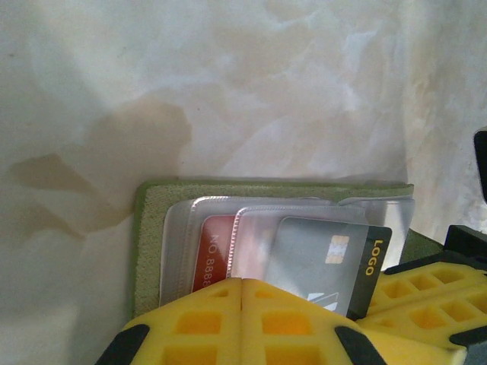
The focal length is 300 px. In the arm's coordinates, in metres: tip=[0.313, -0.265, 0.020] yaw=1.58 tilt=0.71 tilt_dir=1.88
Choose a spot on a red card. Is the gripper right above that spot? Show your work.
Red card: pixel (217, 227)
Spot straight below the gripper: (225, 282)
Gap right in the image: about -0.008 m
Gap up in the image: about 0.024 m
Image right, in the arm's axes = (cos(yaw), sin(yaw)) = (cos(1.58), sin(1.58)) = (-0.009, 1.000)
Image up, in the arm's axes = (-sin(yaw), cos(yaw)) = (-1.000, -0.009)
Move = gap right * image right + gap up * image up = -0.008 * (-0.009, 1.000) + 0.024 * (-1.000, -0.009) = (-0.024, -0.008) m
Target = tip + move = (0.313, -0.265) + (-0.024, -0.008) = (0.289, -0.273) m
Length of the move = sqrt((-0.024)^2 + (-0.008)^2) = 0.025 m
Lined up (within 0.02 m)? 0.025 >= 0.02, so no
